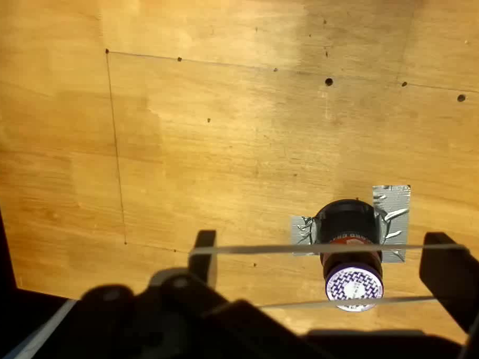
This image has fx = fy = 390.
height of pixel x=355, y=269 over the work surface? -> Its height is 14.2 centimeters.
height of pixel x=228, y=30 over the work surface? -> It's 0.0 centimeters up.
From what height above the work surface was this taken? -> The camera is at 50.6 centimeters.
